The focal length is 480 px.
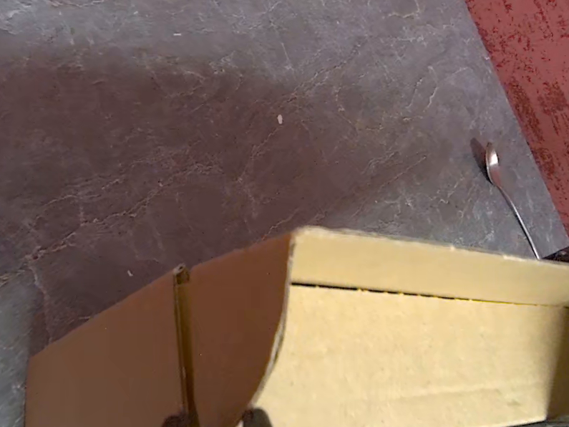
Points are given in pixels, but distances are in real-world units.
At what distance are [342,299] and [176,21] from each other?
0.818 ft

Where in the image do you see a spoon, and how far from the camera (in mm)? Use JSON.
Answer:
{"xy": [497, 180], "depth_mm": 590}

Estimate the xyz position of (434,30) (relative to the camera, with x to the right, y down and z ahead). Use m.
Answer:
(0.179, -0.211, 0.604)

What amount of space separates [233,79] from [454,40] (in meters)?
0.400

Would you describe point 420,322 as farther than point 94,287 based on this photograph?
No

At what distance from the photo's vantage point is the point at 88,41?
27.1cm

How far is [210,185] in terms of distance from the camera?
307 millimetres

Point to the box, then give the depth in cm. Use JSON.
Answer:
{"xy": [388, 362], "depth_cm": 15.0}

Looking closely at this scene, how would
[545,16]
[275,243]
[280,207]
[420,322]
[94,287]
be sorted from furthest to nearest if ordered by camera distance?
[545,16] > [280,207] > [94,287] > [420,322] > [275,243]

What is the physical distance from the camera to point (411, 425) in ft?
0.496

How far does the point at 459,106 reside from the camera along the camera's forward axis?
588mm

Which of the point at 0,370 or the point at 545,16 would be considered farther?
the point at 545,16

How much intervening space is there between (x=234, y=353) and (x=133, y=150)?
19.7cm

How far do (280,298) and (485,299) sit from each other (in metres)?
0.112

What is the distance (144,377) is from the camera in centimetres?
12.6

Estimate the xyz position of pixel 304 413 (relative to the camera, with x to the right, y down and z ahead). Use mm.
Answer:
(4, 45, 126)

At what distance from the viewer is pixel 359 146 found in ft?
1.414

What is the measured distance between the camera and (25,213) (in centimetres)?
22.3

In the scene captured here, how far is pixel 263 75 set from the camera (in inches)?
14.60
